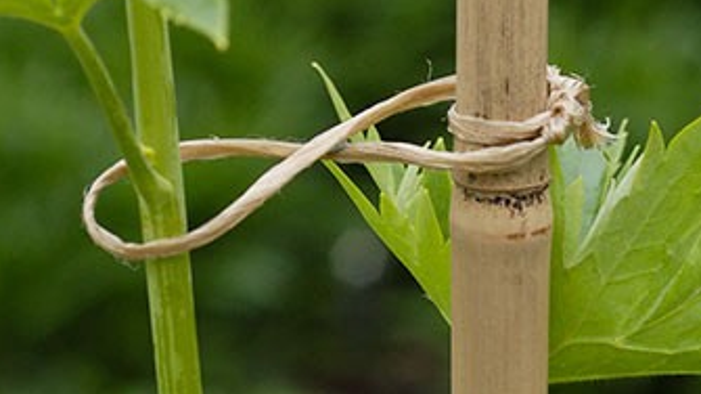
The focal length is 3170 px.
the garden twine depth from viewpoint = 20.4 inches.
